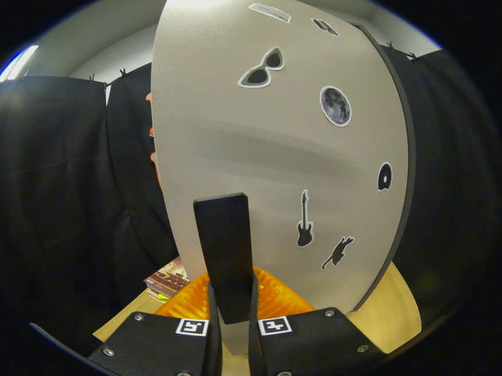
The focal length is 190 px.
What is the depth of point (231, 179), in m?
0.143
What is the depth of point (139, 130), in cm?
79.8
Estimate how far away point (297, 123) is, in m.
0.141
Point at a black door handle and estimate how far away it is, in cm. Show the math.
Location: (224, 253)
Endpoints: (205, 263), (252, 256)
Size in pixels = sqrt((252 - 205)^2 + (263 - 256)^2) = 48 px
Actual size ≈ 3.3 cm
Depth = focal length * actual size / size in pixels = 190 * 3.3 / 48 = 13.1 cm
